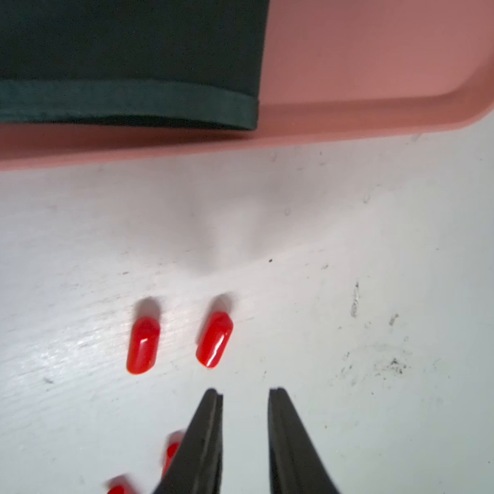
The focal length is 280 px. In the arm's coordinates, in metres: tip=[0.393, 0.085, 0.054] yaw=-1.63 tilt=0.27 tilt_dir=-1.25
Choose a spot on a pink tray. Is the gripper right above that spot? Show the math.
Pink tray: at (374, 67)
Going straight down, the gripper lands at: (222, 333)
Offset right in the picture ≈ 0.061 m
Offset up in the picture ≈ 0.103 m
Picture right, in the arm's axes = (cos(yaw), sin(yaw)) = (cos(-1.63), sin(-1.63)) = (-0.059, -0.998)
Picture up, in the arm's axes = (-sin(yaw), cos(yaw)) = (0.998, -0.059)
Move = offset right × picture right + offset up × picture up = 0.061 × (-0.059, -0.998) + 0.103 × (0.998, -0.059) = (0.099, -0.067) m
New position = tip + move = (0.393, 0.085) + (0.099, -0.067) = (0.492, 0.018) m
Length of the move = √(0.099² + (-0.067)²) = 0.120 m
Lined up (within 0.02 m)? 0.120 ≥ 0.02, so no
